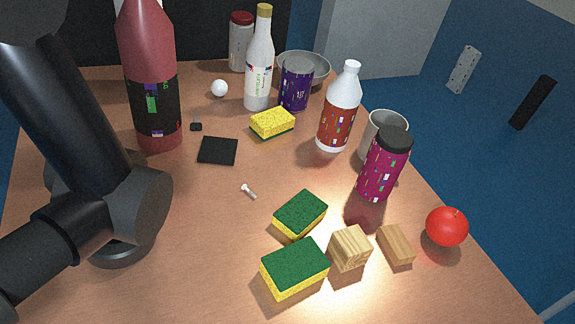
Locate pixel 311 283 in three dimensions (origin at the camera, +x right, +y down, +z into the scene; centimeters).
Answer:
(3.6, 18.1, 53.6)

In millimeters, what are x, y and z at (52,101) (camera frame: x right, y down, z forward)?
(-181, -47, 277)

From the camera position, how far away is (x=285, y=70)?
2.579ft

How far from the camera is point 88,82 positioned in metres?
0.827

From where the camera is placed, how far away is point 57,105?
0.918ft

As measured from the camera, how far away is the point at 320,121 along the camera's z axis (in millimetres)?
746

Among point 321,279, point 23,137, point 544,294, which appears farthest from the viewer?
point 544,294

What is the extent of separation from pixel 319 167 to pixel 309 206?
132 mm

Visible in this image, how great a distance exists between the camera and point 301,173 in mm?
710

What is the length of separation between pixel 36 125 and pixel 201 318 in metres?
0.324

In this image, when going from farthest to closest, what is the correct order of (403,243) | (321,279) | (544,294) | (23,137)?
(544,294) > (23,137) > (403,243) > (321,279)

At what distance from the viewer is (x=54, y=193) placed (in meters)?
0.339

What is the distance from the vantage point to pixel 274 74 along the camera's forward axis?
965mm

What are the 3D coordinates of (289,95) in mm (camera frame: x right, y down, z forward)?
(5, -151, 817)

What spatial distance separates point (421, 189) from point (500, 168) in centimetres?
168.7

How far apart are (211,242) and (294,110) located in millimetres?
394

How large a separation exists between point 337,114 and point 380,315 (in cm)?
36.4

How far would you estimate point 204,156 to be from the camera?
694 millimetres

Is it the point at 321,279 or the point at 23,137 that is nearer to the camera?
the point at 321,279

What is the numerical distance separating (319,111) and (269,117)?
15.6 cm

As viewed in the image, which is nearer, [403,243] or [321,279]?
[321,279]

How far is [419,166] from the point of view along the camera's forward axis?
2.007m
